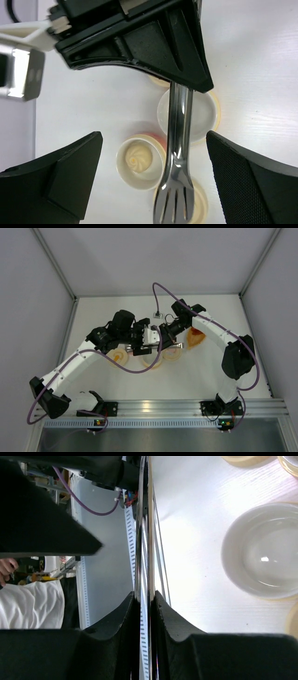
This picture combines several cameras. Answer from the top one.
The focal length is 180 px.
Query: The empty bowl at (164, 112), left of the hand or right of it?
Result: Right
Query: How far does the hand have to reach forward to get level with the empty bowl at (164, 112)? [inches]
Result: 5.9 in
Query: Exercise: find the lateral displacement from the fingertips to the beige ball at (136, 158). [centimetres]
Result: Left: 3.3 cm
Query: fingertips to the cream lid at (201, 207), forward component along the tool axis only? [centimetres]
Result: 0.5 cm
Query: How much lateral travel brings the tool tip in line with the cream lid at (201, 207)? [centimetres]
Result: Right: 9.8 cm
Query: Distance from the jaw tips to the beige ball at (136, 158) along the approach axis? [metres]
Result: 0.085 m
